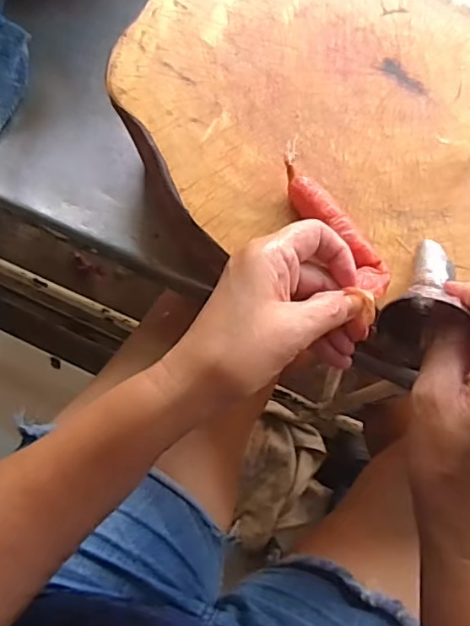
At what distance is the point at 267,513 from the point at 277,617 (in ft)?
1.90

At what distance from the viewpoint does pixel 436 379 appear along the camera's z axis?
1.023 ft

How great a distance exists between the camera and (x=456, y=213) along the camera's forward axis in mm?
403

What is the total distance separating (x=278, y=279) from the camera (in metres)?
0.32

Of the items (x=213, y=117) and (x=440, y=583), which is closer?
(x=440, y=583)

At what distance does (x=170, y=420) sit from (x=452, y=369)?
0.491 feet

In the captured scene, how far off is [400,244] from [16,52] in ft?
1.26

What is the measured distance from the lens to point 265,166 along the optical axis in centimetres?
40.0

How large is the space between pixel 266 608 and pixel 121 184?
1.194 ft

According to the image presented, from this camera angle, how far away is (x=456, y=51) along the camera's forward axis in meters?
0.43

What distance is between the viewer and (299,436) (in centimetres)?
109.6

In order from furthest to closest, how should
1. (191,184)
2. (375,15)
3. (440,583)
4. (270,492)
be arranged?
(270,492) > (375,15) > (191,184) > (440,583)

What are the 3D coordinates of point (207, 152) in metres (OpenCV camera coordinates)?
(-0.020, -0.119, 0.400)

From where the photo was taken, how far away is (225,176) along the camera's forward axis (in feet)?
1.30

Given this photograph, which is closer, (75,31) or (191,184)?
(191,184)

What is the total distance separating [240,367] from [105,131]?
0.32 meters

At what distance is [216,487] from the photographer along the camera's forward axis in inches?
20.63

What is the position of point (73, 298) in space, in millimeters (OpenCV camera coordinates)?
(-275, -29, 950)

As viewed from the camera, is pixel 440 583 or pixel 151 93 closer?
pixel 440 583

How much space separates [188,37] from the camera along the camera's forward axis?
16.46 inches

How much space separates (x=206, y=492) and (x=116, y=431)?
229 millimetres

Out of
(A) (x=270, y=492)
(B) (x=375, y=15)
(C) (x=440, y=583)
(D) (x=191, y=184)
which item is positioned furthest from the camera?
(A) (x=270, y=492)

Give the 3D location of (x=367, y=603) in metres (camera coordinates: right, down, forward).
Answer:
(0.099, 0.216, 0.487)
